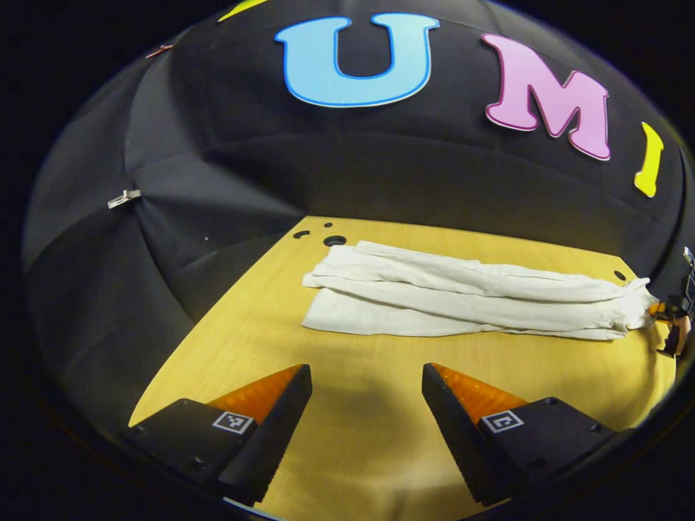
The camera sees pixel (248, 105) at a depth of 36.7 centimetres.
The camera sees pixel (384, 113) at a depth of 34.7 centimetres.
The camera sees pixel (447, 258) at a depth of 42.3 centimetres.
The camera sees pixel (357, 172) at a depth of 47.7 centimetres.
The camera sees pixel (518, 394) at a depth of 17.2 centimetres.
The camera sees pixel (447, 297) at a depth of 33.6 centimetres.
